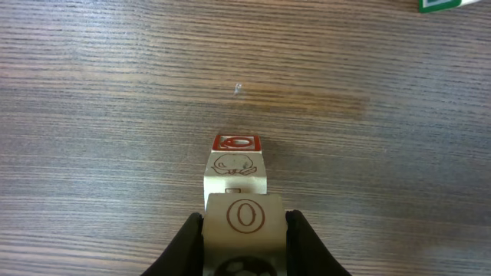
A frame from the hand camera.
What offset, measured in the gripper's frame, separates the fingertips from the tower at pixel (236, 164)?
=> 0.2 in to the left, then 0.1 in up, then 1.5 in forward.
